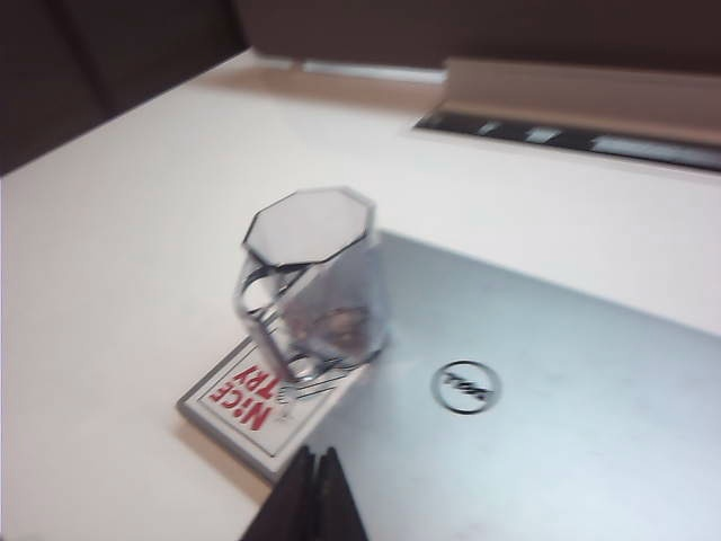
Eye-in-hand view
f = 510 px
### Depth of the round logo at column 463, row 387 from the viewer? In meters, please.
Somewhere near 0.324 m.

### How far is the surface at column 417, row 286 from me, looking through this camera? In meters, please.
0.403 m.

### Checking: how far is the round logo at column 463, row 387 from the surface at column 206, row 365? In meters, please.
About 0.203 m, straight-line.

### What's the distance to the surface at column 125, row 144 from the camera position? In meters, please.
Depth: 0.789 m.

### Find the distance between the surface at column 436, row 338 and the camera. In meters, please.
Roughly 0.359 m from the viewpoint.

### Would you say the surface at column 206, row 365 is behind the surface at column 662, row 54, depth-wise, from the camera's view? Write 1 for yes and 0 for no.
0

